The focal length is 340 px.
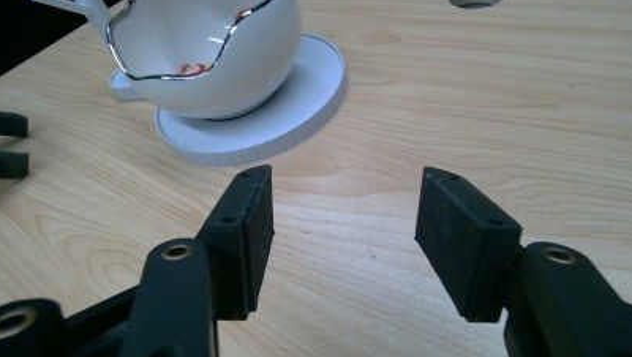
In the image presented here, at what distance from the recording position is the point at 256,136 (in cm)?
24.9

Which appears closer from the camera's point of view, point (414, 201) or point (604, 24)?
point (414, 201)

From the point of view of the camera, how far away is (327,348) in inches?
6.32

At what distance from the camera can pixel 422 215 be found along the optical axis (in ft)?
0.348

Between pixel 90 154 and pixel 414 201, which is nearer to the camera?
pixel 414 201

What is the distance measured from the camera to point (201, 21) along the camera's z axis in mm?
293

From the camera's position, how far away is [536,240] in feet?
0.564

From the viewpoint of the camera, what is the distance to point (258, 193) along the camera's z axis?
0.090m

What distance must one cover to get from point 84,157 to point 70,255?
10.7 cm

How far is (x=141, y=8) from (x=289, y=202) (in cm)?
19.4

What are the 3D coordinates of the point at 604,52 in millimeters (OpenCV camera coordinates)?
(212, -92, 249)

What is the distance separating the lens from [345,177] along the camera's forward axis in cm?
22.5

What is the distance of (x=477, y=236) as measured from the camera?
7.4 centimetres

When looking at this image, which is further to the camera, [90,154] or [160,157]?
[90,154]

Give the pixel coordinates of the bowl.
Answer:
[209,52]

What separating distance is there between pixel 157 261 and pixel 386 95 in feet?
0.771

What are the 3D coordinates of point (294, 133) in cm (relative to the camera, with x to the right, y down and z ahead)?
(-1.5, -3.2, 24.8)

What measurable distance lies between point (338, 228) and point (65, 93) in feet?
1.234
